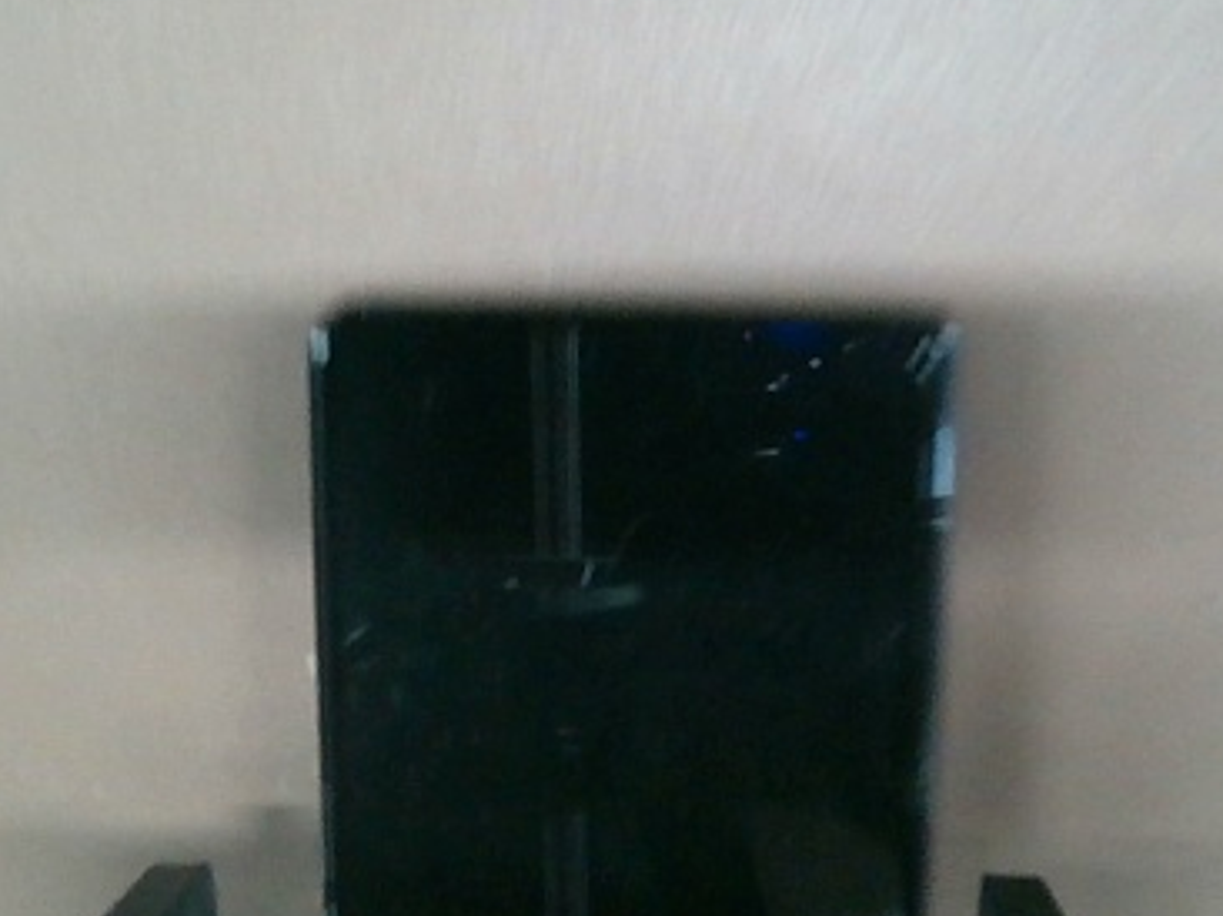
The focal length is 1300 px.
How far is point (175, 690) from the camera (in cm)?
16.5
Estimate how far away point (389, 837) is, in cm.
14.8
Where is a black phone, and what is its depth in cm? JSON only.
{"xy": [623, 630], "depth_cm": 14.1}
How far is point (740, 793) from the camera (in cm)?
14.2
